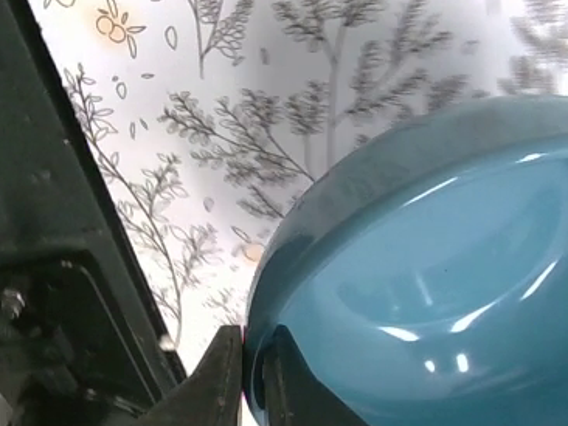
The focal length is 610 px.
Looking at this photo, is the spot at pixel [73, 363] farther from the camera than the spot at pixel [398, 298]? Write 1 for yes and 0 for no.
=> 1
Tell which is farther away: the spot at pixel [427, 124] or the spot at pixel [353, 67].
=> the spot at pixel [353, 67]
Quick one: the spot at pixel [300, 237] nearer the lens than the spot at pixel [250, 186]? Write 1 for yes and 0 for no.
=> 1
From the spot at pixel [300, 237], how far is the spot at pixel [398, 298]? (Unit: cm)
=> around 6.5 cm
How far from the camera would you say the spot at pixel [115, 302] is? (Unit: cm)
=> around 24.3 cm
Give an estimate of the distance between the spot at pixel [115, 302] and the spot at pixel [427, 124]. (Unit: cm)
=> around 16.4 cm
